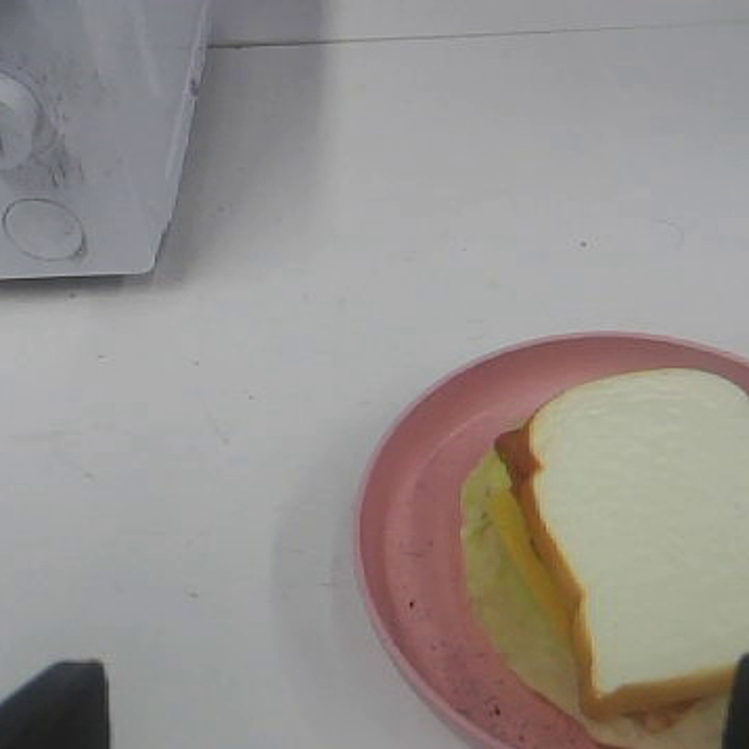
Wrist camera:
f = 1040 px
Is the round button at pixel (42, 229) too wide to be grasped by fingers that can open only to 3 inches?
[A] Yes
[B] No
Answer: B
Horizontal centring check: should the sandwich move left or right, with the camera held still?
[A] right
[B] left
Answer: B
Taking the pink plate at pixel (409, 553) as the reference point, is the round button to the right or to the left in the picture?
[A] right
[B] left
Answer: B
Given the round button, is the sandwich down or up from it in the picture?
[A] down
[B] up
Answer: A
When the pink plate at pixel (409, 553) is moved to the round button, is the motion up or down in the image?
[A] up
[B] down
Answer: A
